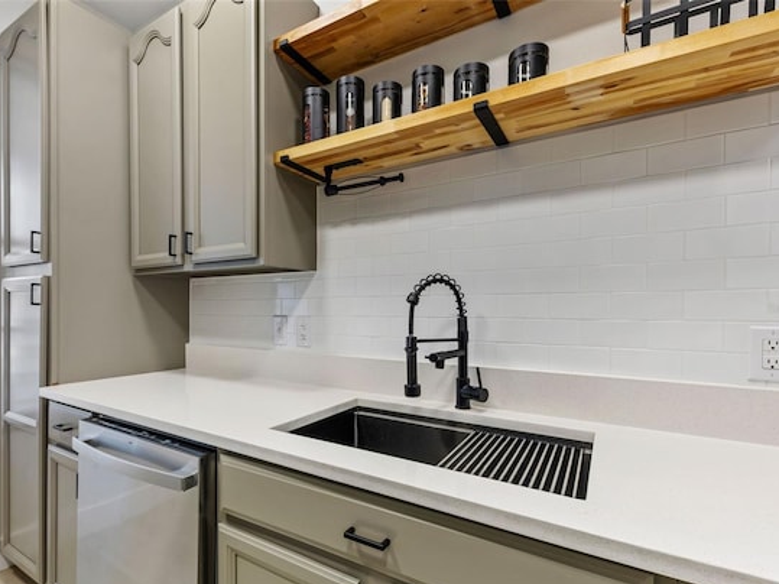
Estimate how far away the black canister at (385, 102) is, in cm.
142.6
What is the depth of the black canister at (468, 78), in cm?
126.4
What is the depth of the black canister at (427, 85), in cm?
134.9
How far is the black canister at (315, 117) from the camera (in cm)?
157.5
